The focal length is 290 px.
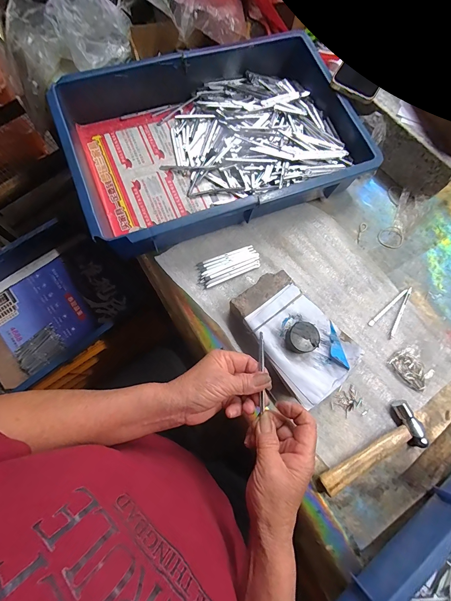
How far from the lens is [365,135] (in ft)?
1.41

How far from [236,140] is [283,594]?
0.55m

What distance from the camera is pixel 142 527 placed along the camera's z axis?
0.22 meters

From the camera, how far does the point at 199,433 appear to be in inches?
19.11

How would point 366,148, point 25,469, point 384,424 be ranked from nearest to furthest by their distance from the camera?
point 25,469
point 384,424
point 366,148

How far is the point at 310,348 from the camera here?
35.4 cm

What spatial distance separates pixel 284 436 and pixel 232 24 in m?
0.62

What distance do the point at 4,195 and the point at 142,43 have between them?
0.47 meters

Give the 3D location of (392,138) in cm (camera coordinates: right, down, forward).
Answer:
(26.7, -25.9, 45.7)

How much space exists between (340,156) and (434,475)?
476 mm

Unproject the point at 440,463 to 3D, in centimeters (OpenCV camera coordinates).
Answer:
(28.6, 21.6, 38.1)

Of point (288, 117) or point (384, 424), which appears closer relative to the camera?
point (384, 424)

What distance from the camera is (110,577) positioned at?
0.18 meters

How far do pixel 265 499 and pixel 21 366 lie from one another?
22.94 inches

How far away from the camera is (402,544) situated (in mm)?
332

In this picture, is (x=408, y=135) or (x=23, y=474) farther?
(x=408, y=135)

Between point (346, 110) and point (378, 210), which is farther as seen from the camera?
point (378, 210)

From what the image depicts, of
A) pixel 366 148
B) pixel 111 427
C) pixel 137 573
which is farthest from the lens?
pixel 366 148

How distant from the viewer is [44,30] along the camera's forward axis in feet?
1.54

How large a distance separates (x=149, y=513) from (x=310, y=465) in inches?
5.83

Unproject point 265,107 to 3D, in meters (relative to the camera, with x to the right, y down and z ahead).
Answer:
(0.066, -0.320, 0.474)

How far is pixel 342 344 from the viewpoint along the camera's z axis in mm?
373

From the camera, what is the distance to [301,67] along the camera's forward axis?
480 millimetres
